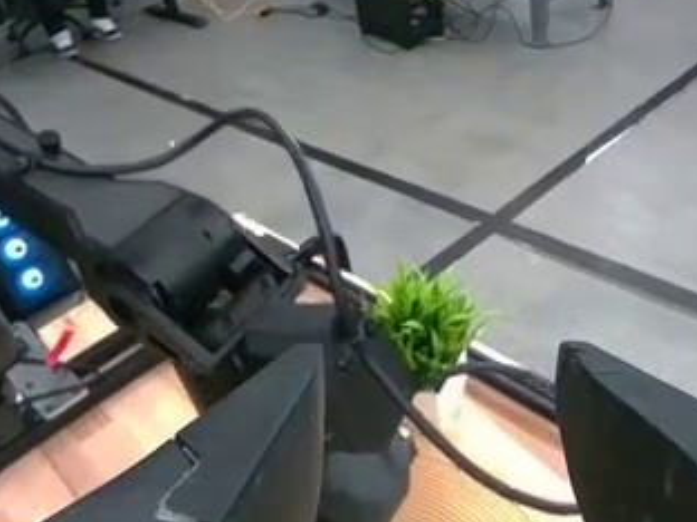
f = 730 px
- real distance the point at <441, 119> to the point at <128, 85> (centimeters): 189
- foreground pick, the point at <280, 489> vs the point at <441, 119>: point at <280, 489>
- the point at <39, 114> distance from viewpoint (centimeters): 391
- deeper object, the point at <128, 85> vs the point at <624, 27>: point at <128, 85>
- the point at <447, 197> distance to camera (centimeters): 257
